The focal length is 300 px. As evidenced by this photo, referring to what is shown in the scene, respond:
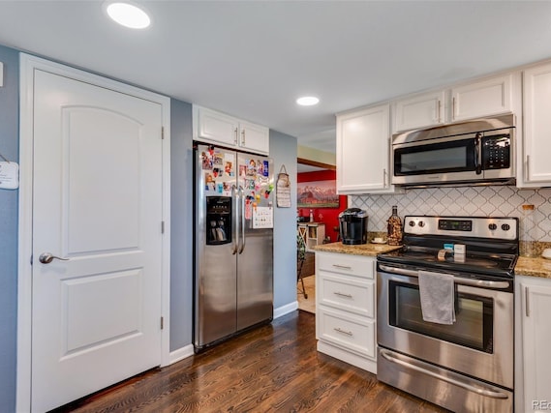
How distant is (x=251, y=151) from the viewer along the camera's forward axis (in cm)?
309

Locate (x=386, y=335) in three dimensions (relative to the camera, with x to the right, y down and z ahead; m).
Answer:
(0.81, 0.94, 2.14)

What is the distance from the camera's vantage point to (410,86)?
85.2 inches

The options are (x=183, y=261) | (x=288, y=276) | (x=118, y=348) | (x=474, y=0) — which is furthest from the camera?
(x=288, y=276)

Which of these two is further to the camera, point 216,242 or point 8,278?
point 216,242

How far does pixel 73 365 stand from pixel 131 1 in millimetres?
2120

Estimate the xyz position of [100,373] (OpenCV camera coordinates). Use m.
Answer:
(-1.19, 1.14, 2.05)

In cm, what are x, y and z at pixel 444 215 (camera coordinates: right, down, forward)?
(142, 7, 243)

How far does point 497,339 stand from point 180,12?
2.43m

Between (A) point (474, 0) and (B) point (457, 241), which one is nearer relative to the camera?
(A) point (474, 0)

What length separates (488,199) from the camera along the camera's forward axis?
7.31 feet

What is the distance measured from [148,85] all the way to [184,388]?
2.19 metres

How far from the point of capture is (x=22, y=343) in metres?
1.77

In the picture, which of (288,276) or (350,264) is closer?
(350,264)

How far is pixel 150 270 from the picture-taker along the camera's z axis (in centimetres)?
231

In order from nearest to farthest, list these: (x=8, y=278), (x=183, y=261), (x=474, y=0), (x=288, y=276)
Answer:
(x=474, y=0), (x=8, y=278), (x=183, y=261), (x=288, y=276)

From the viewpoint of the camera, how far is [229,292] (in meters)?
2.80

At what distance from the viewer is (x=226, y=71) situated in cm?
196

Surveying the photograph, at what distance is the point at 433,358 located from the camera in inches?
75.4

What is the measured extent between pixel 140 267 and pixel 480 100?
8.94ft

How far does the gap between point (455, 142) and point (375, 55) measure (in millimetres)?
911

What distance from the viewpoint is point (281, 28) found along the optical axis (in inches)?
58.8

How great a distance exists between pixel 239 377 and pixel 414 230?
6.09 feet
